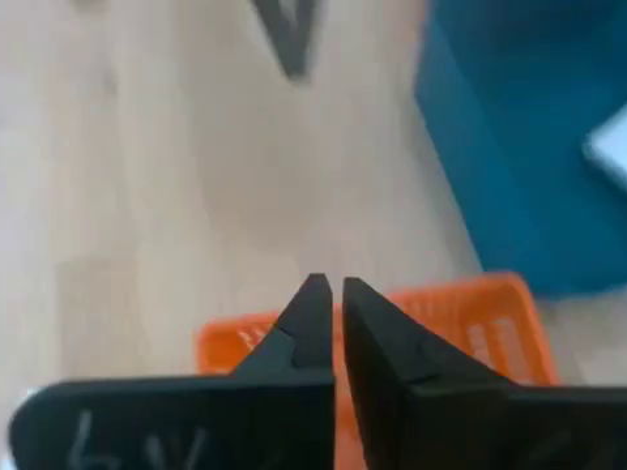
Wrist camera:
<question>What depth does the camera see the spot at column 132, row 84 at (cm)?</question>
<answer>Looks like 28.3cm.</answer>
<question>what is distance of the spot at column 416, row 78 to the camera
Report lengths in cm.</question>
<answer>Estimated at 27.8cm.</answer>
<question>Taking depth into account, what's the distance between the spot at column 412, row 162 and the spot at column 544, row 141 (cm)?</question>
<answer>Looks like 9.2cm.</answer>
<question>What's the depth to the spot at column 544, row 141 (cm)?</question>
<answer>It's roughly 28.6cm from the lens.</answer>
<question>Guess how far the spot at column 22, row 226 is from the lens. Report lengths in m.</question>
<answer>It's 0.247m away.</answer>
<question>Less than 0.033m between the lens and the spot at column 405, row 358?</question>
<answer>no</answer>
